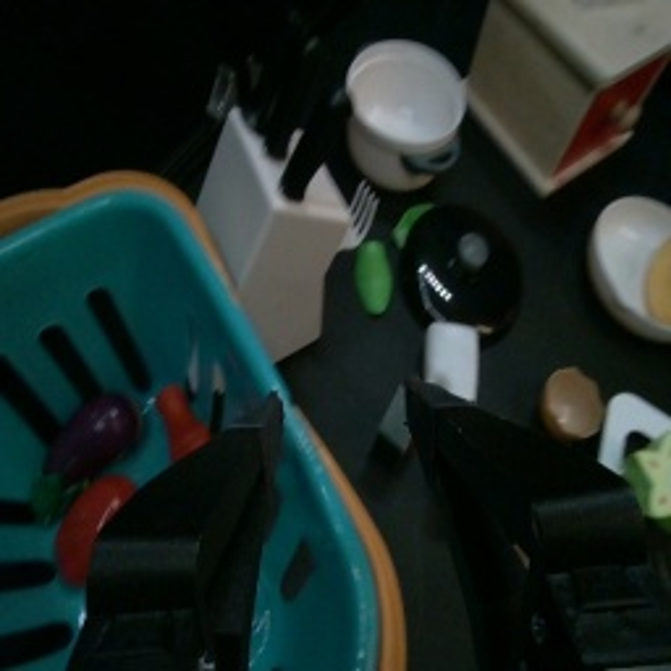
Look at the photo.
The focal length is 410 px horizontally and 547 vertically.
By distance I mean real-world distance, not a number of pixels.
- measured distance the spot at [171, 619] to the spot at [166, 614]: 1mm
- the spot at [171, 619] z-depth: 69mm
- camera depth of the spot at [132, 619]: 69mm
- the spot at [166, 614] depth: 69mm
